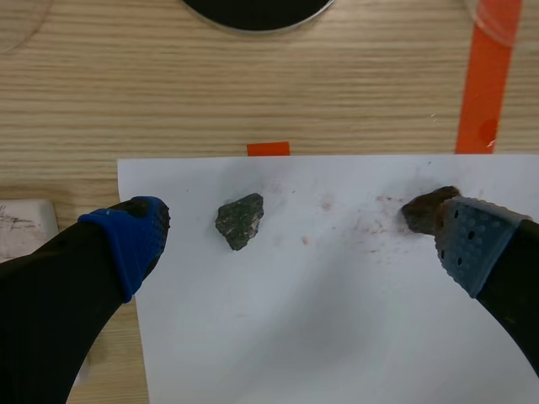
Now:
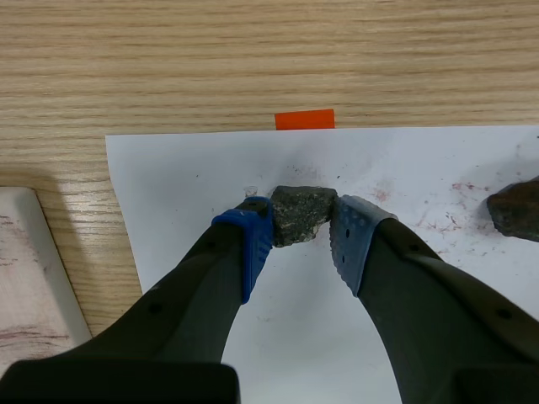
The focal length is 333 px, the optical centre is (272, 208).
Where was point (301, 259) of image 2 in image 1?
[267, 259]
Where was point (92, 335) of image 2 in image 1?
hidden
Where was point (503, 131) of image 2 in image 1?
[406, 158]
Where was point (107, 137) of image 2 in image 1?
[119, 160]
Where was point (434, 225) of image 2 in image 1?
[367, 229]
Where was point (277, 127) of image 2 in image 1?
[248, 154]
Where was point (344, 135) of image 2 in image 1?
[297, 161]
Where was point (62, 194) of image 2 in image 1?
[75, 206]
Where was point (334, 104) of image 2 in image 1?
[290, 138]
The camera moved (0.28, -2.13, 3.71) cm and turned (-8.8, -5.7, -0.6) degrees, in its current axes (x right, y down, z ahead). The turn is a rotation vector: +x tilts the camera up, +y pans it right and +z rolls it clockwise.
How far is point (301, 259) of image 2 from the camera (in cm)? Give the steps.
Match in image 1: (267, 259)
Lens distortion: small
With the camera's turn undone = (267, 259) rotated by (8.8, 5.7, 0.6) degrees = (300, 208)
Parallax in y = 208 - 259 = -51 px
Pixels from centre = 208 - 208 = 0 px
Depth = (focal length * move down - pixels from centre * move ahead) / parallax = (333 * (-2.13) - 0 * 3.71) / (-51) = (-709.29 - 0) / (-51) = -709.29 / (-51) = 13.9 cm
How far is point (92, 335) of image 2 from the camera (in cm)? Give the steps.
Match in image 1: hidden, so can't triangulate
Depth ≈ 15.9 cm
